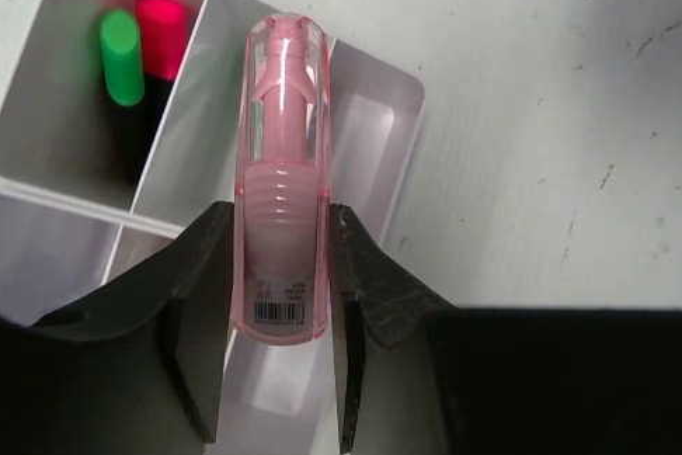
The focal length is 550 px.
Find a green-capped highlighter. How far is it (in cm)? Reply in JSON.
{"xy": [119, 38], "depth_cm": 21.8}
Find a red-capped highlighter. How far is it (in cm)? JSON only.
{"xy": [160, 35], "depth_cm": 24.4}
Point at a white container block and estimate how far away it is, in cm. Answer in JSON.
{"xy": [39, 80], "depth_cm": 19.6}
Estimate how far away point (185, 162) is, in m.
0.256
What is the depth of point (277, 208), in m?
0.139
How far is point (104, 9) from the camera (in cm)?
22.3
